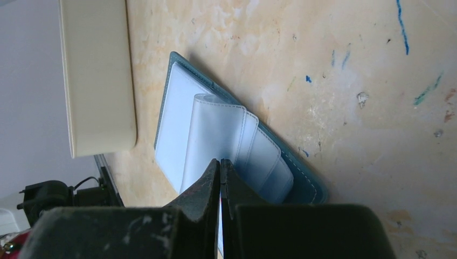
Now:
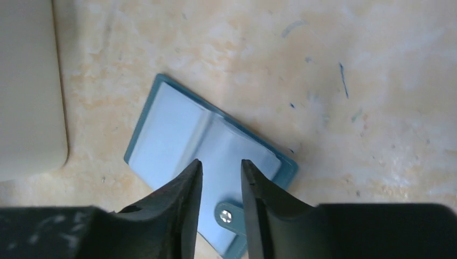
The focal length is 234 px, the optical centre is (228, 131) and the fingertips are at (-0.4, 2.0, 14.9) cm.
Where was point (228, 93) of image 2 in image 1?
[234, 68]
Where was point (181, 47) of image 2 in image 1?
[196, 16]
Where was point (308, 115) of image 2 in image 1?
[331, 93]
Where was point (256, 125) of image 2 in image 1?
[265, 113]
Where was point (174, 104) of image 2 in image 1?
[183, 89]
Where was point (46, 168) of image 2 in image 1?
[122, 146]
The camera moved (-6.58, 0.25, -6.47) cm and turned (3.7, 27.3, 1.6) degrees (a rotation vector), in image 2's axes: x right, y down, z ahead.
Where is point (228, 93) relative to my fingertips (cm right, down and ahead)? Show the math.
Same point in image 1: (234, 68)
Lens distortion: small
With the camera's turn undone = (234, 68) rotated by (-3.7, -27.3, -1.6) degrees = (114, 80)
Disparity in x = 114 - 228 = -114 px
Pixels from centre = 114 - 228 = -114 px
Depth = (focal length * move right - pixels from centre * move ahead) / disparity = (234 * (-6.58) - (-114) * (-6.47)) / (-114) = (-1539.72 - 737.58) / (-114) = -2277.3 / (-114) = 20.0 cm
Right of the camera = (x - centre x) * depth / focal length = (228 - 228) * 20.0 / 234 = 0.0 cm
Down from the camera = (y - centre y) * depth / focal length = (93 - 131) * 20.0 / 234 = -3.2 cm
From the fingertips = (right, down, depth) - fingertips = (0.0, -3.2, 20.0) - (-0.4, 2.0, 14.9) = (0.4, -5.2, 5.1) cm
Between the fingers? no
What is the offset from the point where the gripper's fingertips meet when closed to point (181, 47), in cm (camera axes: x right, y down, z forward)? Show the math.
Same point in image 1: (196, 16)
Lens distortion: small
With the camera's turn undone = (196, 16) rotated by (-3.7, -27.3, -1.6) degrees = (63, 16)
Disparity in x = 63 - 181 = -118 px
Pixels from centre = 63 - 228 = -165 px
Depth = (focal length * move right - pixels from centre * move ahead) / disparity = (234 * (-6.58) - (-165) * (-6.47)) / (-118) = (-1539.72 - 1067.55) / (-118) = -2607.27 / (-118) = 22.1 cm
Right of the camera = (x - centre x) * depth / focal length = (181 - 228) * 22.1 / 234 = -4.4 cm
Down from the camera = (y - centre y) * depth / focal length = (47 - 131) * 22.1 / 234 = -7.9 cm
From the fingertips = (right, down, depth) - fingertips = (-4.4, -7.9, 22.1) - (-0.4, 2.0, 14.9) = (-4.0, -9.9, 7.2) cm
Between the fingers? no
